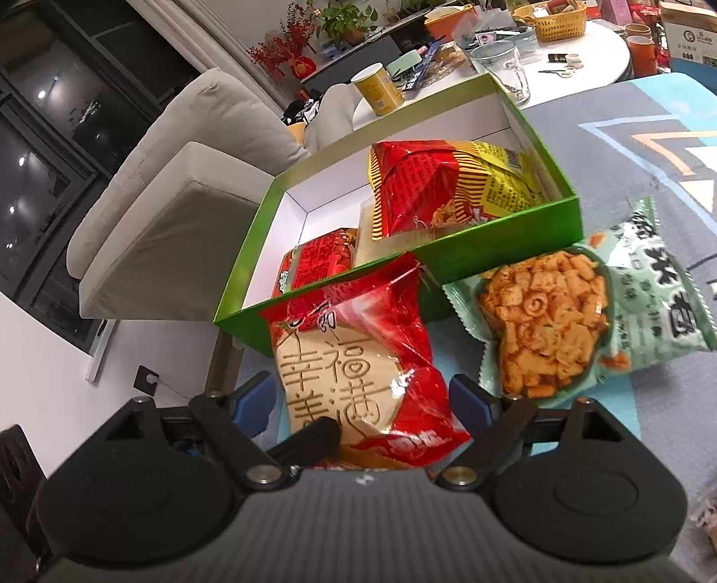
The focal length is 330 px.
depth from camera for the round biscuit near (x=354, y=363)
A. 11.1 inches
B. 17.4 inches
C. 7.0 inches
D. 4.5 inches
C. 7.0 inches
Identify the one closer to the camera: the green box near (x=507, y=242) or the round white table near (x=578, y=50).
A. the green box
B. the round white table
A. the green box
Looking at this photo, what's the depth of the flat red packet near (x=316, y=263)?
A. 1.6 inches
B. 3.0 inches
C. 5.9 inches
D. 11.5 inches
D. 11.5 inches
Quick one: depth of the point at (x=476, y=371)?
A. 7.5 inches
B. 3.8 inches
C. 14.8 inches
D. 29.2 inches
A. 7.5 inches
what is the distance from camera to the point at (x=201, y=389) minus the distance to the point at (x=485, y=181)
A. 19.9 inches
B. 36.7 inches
B. 36.7 inches
